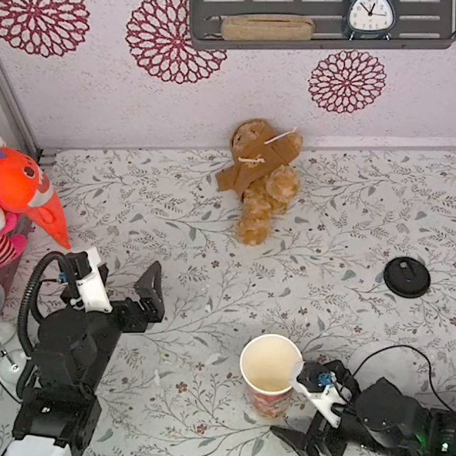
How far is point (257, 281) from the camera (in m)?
1.016
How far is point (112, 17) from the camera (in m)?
1.014
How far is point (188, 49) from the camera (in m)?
1.073
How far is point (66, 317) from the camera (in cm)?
62.2
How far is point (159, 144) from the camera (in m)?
1.264
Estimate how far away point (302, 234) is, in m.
1.094
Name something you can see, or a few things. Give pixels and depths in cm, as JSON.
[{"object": "black cup lid", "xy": [406, 277], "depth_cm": 100.7}, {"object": "teal alarm clock", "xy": [370, 12], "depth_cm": 91.6}, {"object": "brown teddy bear plush", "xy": [261, 168], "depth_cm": 109.1}]
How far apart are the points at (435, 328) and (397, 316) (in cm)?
6.9
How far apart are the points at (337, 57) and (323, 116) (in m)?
0.164
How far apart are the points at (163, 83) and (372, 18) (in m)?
0.469
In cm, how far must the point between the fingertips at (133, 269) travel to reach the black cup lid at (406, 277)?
52.1
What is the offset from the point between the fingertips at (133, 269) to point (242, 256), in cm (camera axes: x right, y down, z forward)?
16.0, 0.6, 24.7
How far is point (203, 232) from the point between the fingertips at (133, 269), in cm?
30.0
